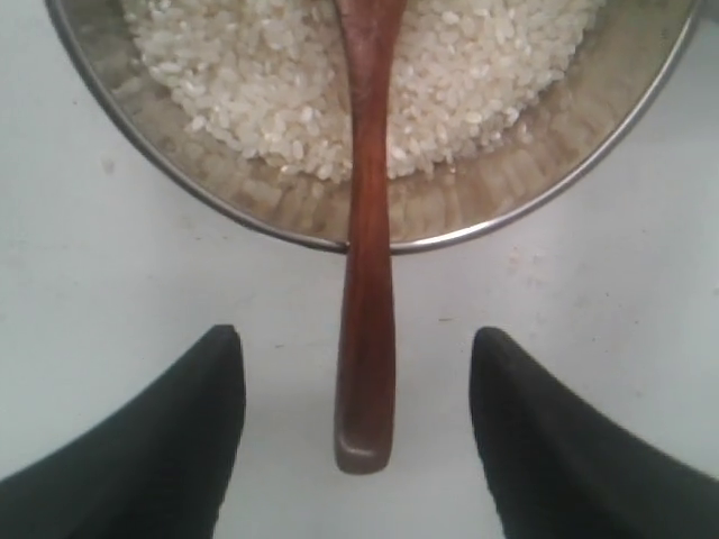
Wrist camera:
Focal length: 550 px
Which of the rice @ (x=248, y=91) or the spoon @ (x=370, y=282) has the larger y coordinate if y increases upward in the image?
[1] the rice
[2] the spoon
[1]
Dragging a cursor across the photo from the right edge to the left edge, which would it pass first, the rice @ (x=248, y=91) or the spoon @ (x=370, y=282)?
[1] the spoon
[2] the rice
[1]
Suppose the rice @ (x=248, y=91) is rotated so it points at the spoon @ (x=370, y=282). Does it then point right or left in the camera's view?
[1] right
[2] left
[1]
